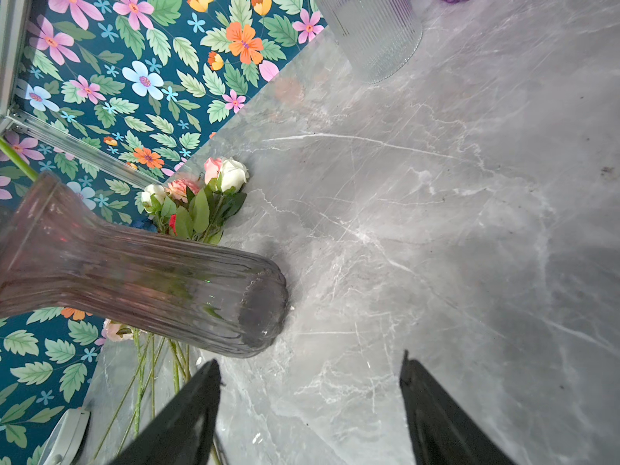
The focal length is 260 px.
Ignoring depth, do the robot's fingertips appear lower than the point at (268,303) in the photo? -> yes
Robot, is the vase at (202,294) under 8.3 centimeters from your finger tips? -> no
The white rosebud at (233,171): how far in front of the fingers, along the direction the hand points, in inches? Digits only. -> 14.0
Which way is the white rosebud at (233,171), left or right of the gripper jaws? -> left
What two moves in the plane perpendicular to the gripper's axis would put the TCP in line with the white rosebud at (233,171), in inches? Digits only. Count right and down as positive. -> -4.6, 1.2
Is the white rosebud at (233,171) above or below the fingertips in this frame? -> above
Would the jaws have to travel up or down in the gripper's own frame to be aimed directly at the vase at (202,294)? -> down
